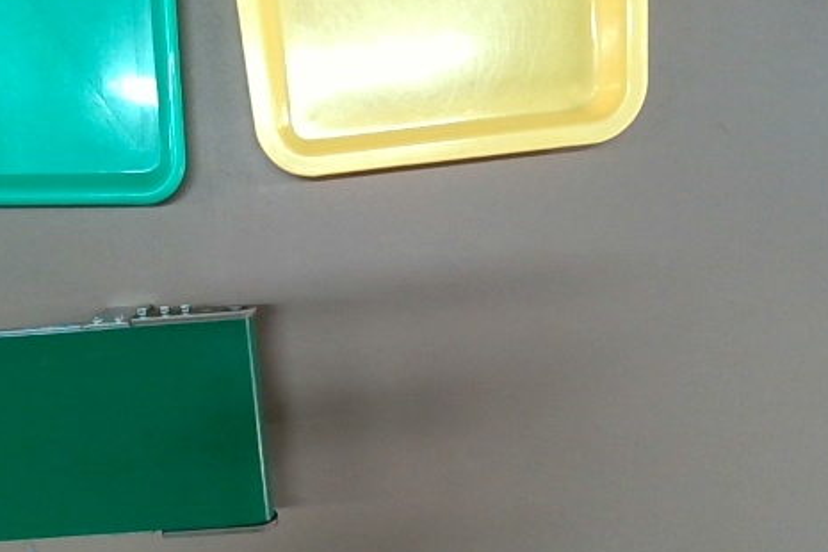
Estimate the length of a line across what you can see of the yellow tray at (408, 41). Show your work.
Physical size ~ 26.6 cm
Opposite edges: (244, 48), (645, 48)
Size in the image = 645 - 244 = 401 px
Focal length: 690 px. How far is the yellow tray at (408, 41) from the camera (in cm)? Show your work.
Distance = focal length * physical size / size in the image = 690 * 26.6 / 401 = 45.8 cm
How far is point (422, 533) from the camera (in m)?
0.571
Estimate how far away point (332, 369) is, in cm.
53.4
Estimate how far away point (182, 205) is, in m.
0.502
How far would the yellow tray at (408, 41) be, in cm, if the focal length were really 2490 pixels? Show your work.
Distance = focal length * physical size / size in the image = 2490 * 26.6 / 401 = 165.2 cm
